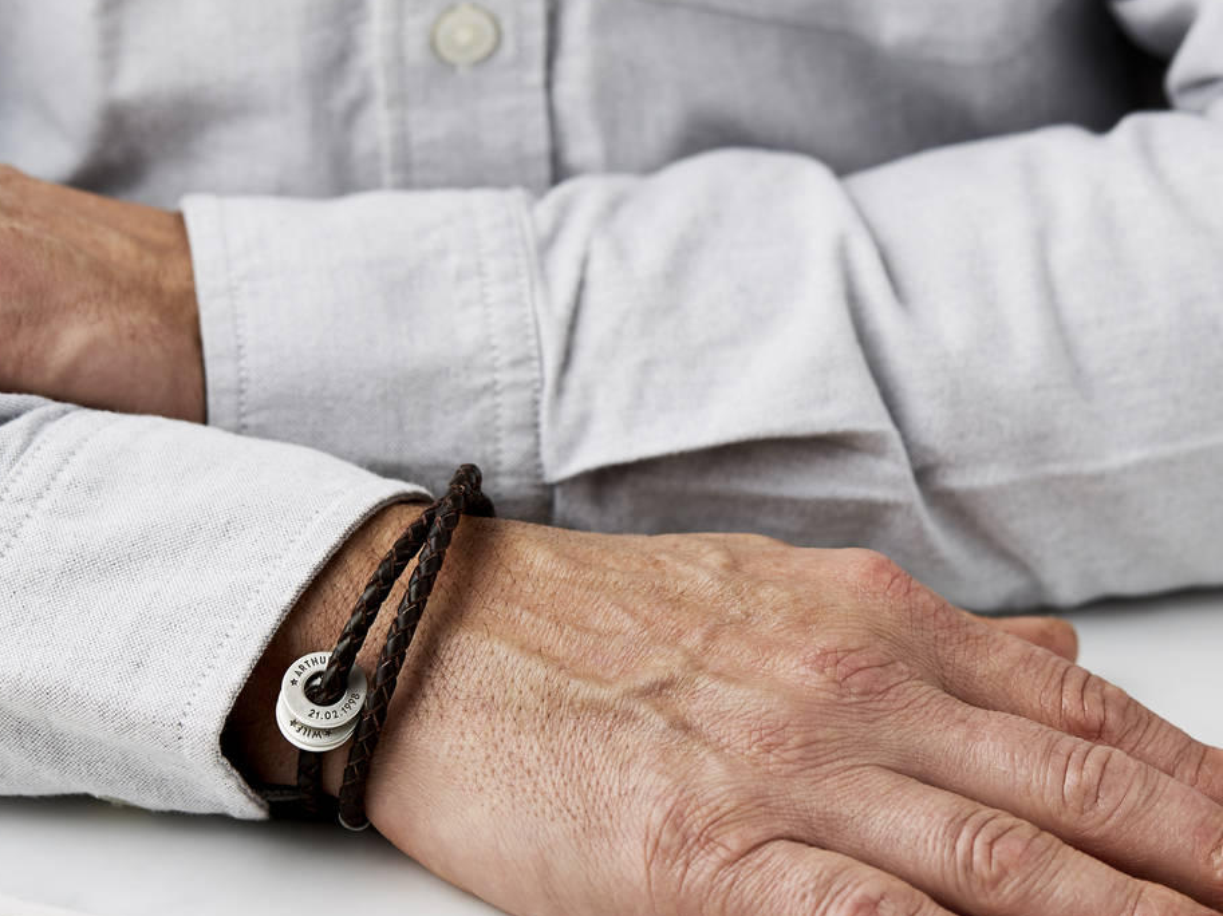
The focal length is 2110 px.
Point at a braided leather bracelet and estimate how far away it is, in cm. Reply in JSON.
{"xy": [342, 682], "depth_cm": 37.8}
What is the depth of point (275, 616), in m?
0.380
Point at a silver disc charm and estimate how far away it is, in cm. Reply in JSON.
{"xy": [312, 715], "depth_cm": 37.5}
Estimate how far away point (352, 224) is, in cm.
46.2
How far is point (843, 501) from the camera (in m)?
0.454
